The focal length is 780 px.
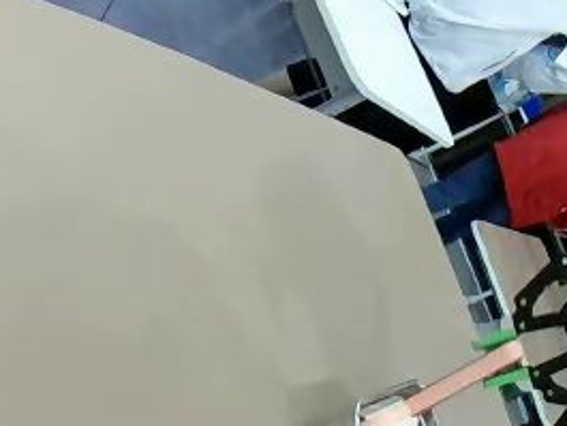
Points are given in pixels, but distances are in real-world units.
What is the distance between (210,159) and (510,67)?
5.282 feet

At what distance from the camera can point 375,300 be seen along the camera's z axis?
0.845m

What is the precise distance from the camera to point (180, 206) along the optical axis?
58.7 cm

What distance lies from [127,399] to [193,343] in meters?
0.089

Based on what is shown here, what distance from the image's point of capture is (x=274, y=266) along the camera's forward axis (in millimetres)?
676

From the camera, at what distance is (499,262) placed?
2.189 m

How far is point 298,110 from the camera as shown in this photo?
0.893m

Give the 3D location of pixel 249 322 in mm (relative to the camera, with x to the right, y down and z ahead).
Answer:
(-27, 84, 597)

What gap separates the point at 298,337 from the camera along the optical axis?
0.658 metres

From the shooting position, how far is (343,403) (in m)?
0.678

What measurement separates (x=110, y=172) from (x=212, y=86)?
22.2cm

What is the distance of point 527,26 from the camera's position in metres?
1.897

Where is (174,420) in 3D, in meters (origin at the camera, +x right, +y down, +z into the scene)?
(-0.068, 0.128, 0.468)

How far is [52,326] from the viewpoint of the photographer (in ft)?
1.364

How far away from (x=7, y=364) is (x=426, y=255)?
2.662 feet

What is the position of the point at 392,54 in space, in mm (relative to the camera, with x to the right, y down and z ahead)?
(217, -322, 1537)

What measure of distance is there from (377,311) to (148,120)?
0.366 meters
